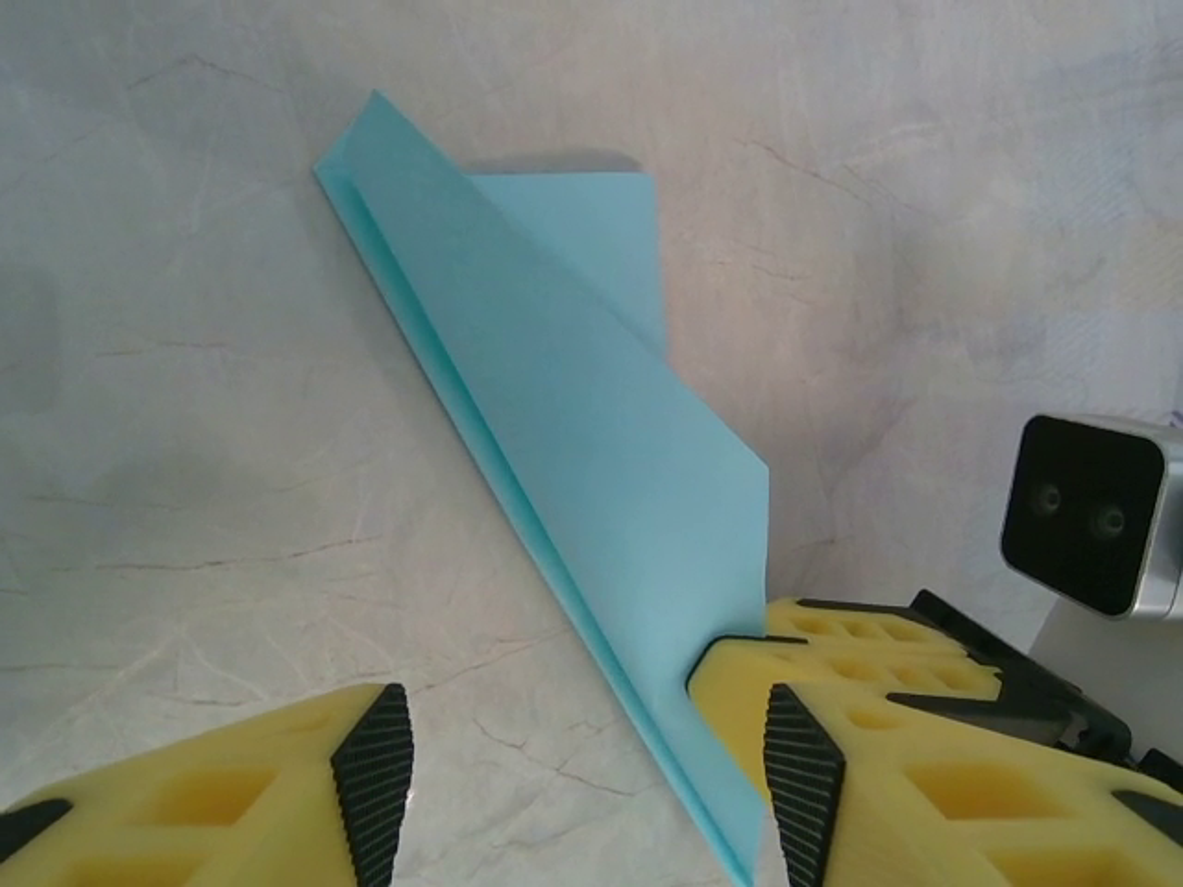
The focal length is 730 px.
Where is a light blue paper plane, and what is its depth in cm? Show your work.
Position in the image: (631, 494)
Opposite edges: (510, 518), (705, 407)
Size in the image = sqrt((705 - 510)**2 + (518 - 407)**2) = 224 px
Physical size ~ 4.6 cm
Distance = focal length * physical size / size in the image = 730 * 4.6 / 224 = 15.0 cm
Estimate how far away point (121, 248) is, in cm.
10.3
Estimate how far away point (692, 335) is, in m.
0.18
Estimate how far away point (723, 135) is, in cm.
18.4
